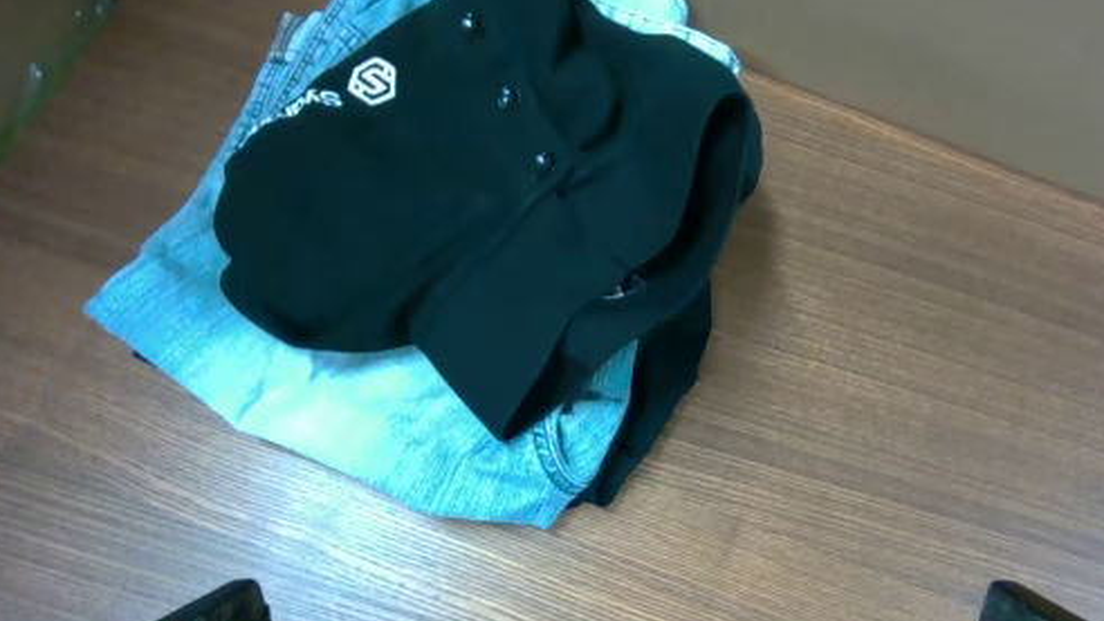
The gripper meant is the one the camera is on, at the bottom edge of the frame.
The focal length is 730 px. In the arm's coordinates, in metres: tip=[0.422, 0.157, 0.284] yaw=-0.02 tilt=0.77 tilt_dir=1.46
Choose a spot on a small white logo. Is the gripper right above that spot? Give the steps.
Small white logo: at (371, 79)
Spot straight below the gripper: (575, 599)
Error right in the image: about -0.109 m
Error up in the image: about 0.241 m
Image right, in the arm's axes = (cos(yaw), sin(yaw)) = (cos(-0.02), sin(-0.02)) = (1.000, -0.020)
Image up, in the arm's axes = (-sin(yaw), cos(yaw)) = (0.020, 1.000)
Move = error right * image right + error up * image up = -0.109 * (1.000, -0.020) + 0.241 * (0.020, 1.000) = (-0.104, 0.243) m
New position = tip + move = (0.422, 0.157) + (-0.104, 0.243) = (0.318, 0.400) m
Length of the move = sqrt((-0.104)^2 + 0.243^2) = 0.264 m
Lined up (within 0.02 m)? 0.264 >= 0.02, so no
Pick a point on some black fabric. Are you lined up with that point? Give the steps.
Black fabric: at (440, 216)
Spot straight below the gripper: (575, 599)
Error right in the image: about -0.069 m
Error up in the image: about 0.169 m
Image right, in the arm's axes = (cos(yaw), sin(yaw)) = (cos(-0.02), sin(-0.02)) = (1.000, -0.020)
Image up, in the arm's axes = (-sin(yaw), cos(yaw)) = (0.020, 1.000)
Move = error right * image right + error up * image up = -0.069 * (1.000, -0.020) + 0.169 * (0.020, 1.000) = (-0.066, 0.170) m
New position = tip + move = (0.422, 0.157) + (-0.066, 0.170) = (0.356, 0.327) m
Length of the move = sqrt((-0.066)^2 + 0.170^2) = 0.182 m
Lined up (within 0.02 m)? 0.182 >= 0.02, so no
